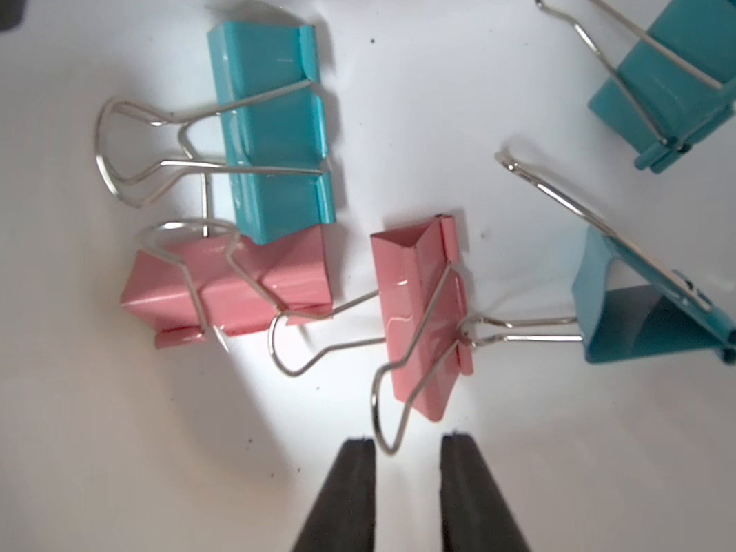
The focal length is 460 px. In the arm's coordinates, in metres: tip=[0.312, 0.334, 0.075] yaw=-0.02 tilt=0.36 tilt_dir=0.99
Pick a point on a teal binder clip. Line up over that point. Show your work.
Teal binder clip: at (712, 52)
Going straight down, the gripper lands at: (370, 345)
Offset right in the image ≈ 0.074 m
Offset up in the image ≈ 0.083 m
Image right, in the arm's axes = (cos(yaw), sin(yaw)) = (cos(-0.02), sin(-0.02)) = (1.000, -0.020)
Image up, in the arm's axes = (-sin(yaw), cos(yaw)) = (0.020, 1.000)
Move = offset right × image right + offset up × image up = 0.074 × (1.000, -0.020) + 0.083 × (0.020, 1.000) = (0.076, 0.082) m
New position = tip + move = (0.312, 0.334) + (0.076, 0.082) = (0.388, 0.416) m
Length of the move = √(0.076² + 0.082²) = 0.112 m
Already lined up (within 0.02 m)? 0.112 ≥ 0.02, so no
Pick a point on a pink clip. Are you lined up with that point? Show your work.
Pink clip: at (414, 253)
Going straight down, the gripper lands at: (370, 345)
Offset right in the image ≈ 0.010 m
Offset up in the image ≈ 0.033 m
Image right, in the arm's axes = (cos(yaw), sin(yaw)) = (cos(-0.02), sin(-0.02)) = (1.000, -0.020)
Image up, in the arm's axes = (-sin(yaw), cos(yaw)) = (0.020, 1.000)
Move = offset right × image right + offset up × image up = 0.010 × (1.000, -0.020) + 0.033 × (0.020, 1.000) = (0.011, 0.033) m
New position = tip + move = (0.312, 0.334) + (0.011, 0.033) = (0.323, 0.367) m
Length of the move = √(0.011² + 0.033²) = 0.035 m
Lined up (within 0.02 m)? 0.035 ≥ 0.02, so no
